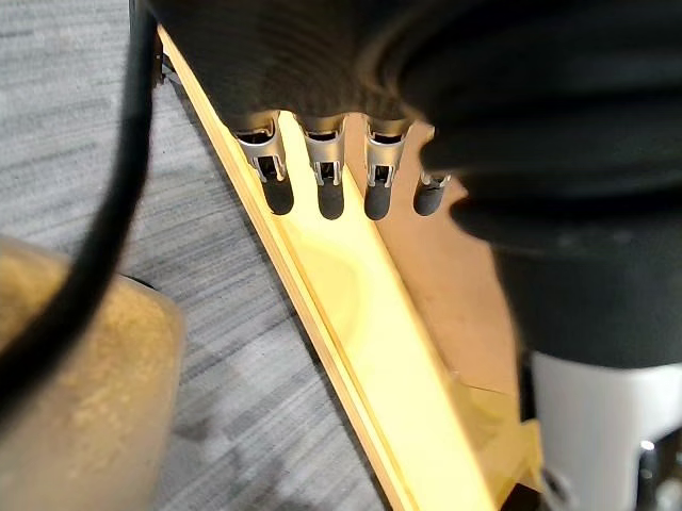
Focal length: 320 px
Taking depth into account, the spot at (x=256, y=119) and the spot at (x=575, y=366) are 10.5 centimetres apart.
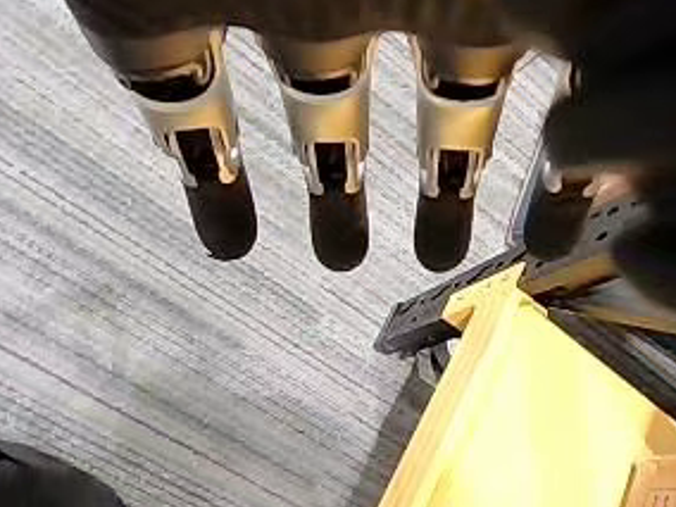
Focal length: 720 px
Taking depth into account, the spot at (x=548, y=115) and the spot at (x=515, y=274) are 44.0 centimetres apart.
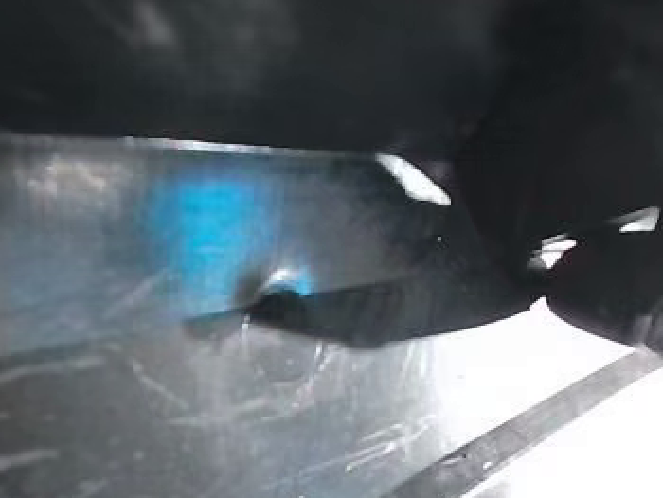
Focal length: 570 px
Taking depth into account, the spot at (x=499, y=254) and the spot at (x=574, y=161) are 2.6 centimetres apart.
